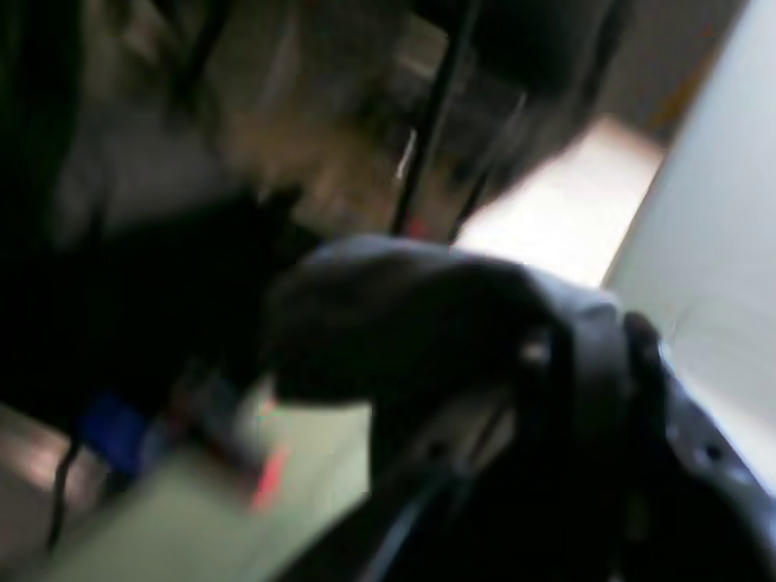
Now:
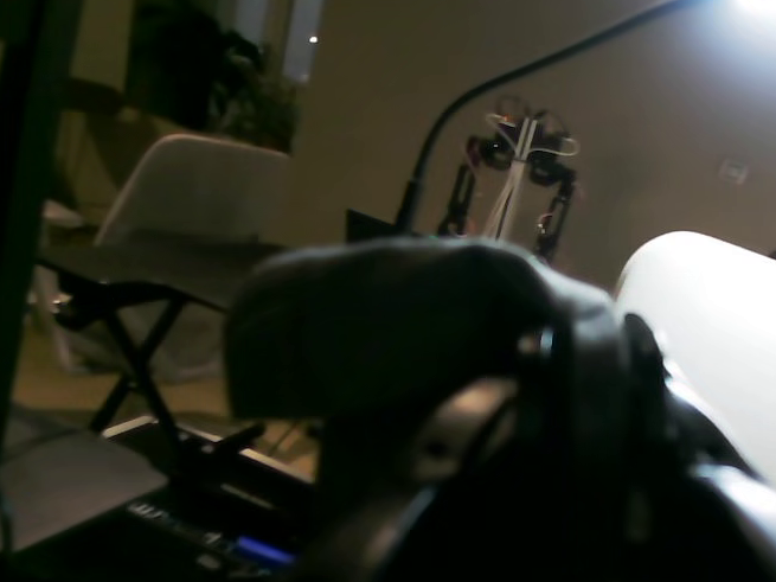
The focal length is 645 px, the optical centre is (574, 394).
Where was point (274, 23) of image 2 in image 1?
out of view
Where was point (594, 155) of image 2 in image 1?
out of view
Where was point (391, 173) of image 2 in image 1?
out of view
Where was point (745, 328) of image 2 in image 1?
out of view
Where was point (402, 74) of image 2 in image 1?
out of view
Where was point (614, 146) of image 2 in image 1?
out of view
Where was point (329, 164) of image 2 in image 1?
out of view
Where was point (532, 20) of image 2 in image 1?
out of view
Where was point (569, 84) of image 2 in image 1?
out of view
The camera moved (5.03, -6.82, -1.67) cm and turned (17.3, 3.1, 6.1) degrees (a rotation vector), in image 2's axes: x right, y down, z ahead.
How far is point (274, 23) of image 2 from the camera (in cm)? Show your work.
Same point in image 1: out of view, so can't triangulate
Depth by eye ≈ 311.3 cm
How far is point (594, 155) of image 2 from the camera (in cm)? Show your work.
Same point in image 1: out of view, so can't triangulate
Depth by eye ≈ 263.0 cm
